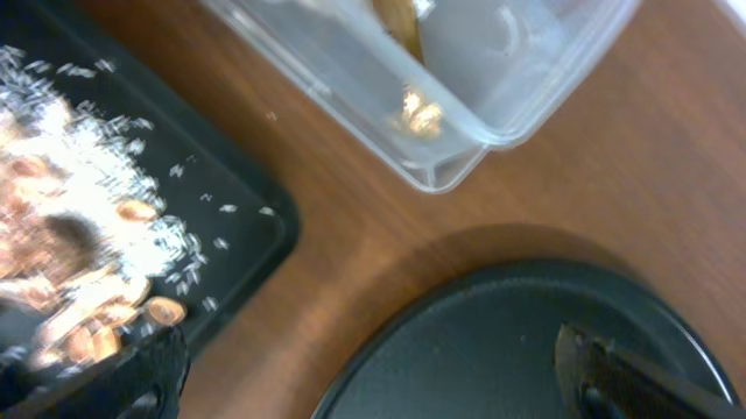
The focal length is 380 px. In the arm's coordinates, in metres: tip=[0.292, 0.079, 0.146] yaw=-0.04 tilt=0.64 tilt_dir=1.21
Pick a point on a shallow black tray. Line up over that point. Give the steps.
Shallow black tray: pixel (48, 29)
Spot straight below the gripper: (316, 295)
Error right in the picture ≈ -0.166 m
Error up in the picture ≈ 0.156 m
Picture right, in the arm's axes = (cos(yaw), sin(yaw)) = (cos(-0.04), sin(-0.04)) = (0.999, -0.040)
Picture up, in the arm's axes = (-sin(yaw), cos(yaw)) = (0.040, 0.999)
Move = error right × picture right + error up × picture up = -0.166 × (0.999, -0.040) + 0.156 × (0.040, 0.999) = (-0.160, 0.162) m
Target = tip + move = (0.292, 0.079) + (-0.160, 0.162) = (0.132, 0.241) m
Distance to move = √((-0.160)² + 0.162²) = 0.228 m
Lined up to begin with (within 0.02 m)? 0.228 ≥ 0.02, so no
